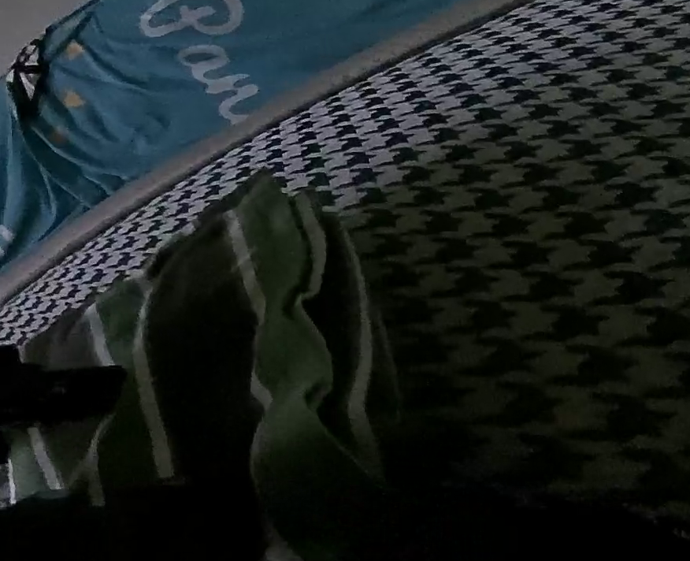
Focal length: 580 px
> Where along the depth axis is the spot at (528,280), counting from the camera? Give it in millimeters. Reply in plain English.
The spot at (528,280) has a depth from the camera of 202 millimeters.
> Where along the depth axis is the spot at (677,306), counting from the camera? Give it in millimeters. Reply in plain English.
The spot at (677,306) has a depth from the camera of 160 millimeters.
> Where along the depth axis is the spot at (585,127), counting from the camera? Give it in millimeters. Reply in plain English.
The spot at (585,127) has a depth from the camera of 253 millimeters.
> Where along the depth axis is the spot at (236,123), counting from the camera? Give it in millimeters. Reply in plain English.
The spot at (236,123) has a depth from the camera of 462 millimeters.
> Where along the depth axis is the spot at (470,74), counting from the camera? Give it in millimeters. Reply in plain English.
The spot at (470,74) has a depth from the camera of 342 millimeters.
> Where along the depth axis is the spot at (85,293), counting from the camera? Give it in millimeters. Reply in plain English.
The spot at (85,293) has a depth from the camera of 376 millimeters.
